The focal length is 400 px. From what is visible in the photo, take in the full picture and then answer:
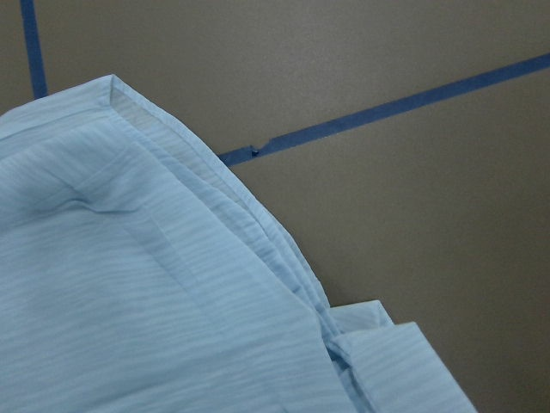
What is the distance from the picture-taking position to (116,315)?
213mm

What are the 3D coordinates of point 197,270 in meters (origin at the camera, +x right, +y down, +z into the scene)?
(-0.043, 0.036, 0.219)

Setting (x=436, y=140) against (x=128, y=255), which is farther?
(x=436, y=140)

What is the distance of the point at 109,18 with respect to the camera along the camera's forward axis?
0.963 ft

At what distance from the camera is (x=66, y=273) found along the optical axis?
0.224m

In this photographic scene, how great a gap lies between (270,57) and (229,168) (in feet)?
0.287

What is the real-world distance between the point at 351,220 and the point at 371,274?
0.033 metres

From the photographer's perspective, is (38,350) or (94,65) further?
(94,65)

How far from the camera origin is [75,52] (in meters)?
0.285

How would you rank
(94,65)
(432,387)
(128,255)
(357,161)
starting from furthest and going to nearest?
(94,65), (357,161), (128,255), (432,387)

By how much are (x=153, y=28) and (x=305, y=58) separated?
0.373 feet

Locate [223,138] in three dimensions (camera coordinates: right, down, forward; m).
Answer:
(-0.034, -0.043, 0.256)

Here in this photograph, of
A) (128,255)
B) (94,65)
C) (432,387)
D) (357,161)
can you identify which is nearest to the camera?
(432,387)

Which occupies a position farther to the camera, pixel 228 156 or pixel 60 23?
pixel 60 23

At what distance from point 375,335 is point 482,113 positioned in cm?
15.6

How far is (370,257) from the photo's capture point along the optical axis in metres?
0.226

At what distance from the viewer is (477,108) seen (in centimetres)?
25.5

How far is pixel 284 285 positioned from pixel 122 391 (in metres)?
0.099

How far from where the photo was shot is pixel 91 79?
0.277 meters

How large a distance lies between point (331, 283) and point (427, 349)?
59 millimetres

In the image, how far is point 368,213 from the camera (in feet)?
0.772

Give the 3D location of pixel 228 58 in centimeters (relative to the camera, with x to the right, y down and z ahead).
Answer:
(-3.3, -10.2, 27.7)

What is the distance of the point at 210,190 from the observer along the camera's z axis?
0.238 meters
